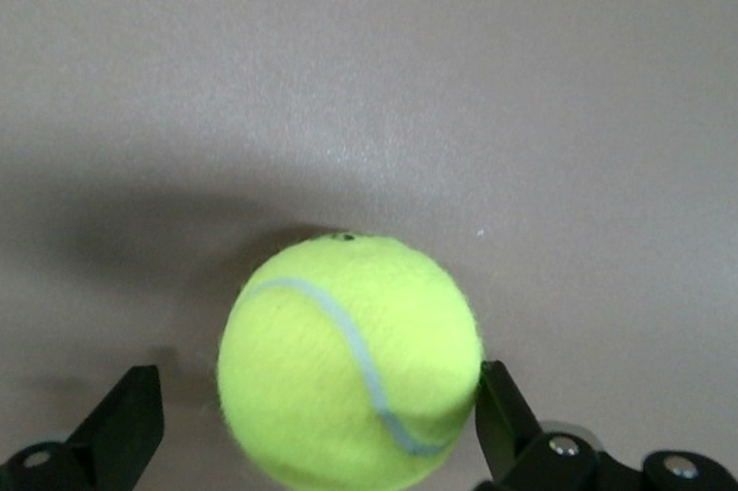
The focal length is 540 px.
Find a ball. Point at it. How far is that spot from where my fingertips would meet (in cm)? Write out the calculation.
Where the fingertips would meet: pixel (319, 398), depth ≈ 16.4 cm
Ball: pixel (350, 347), depth ≈ 12.0 cm
Ahead = object depth − fingertip depth = 12.0 − 16.4 = -4.4 cm
Right of the fingertips ≈ 1.0 cm
Down from the fingertips ≈ -2.7 cm
Straight-line distance = √(ahead² + right² + down²) = √((-4.4)² + 1.0² + (-2.7)²) = 5.3 cm
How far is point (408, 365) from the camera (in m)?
0.123
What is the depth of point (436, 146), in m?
0.168
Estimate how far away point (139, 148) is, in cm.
15.5
